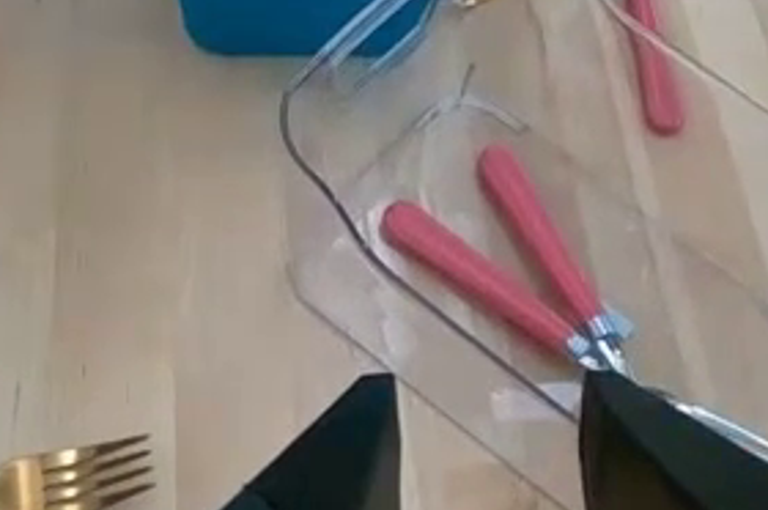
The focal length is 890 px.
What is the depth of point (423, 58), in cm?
44.8
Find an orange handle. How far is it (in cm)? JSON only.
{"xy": [412, 231], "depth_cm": 39.2}
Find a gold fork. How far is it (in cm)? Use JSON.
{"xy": [48, 489], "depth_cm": 31.9}
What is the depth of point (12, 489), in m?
0.32
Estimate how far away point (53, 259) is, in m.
0.36
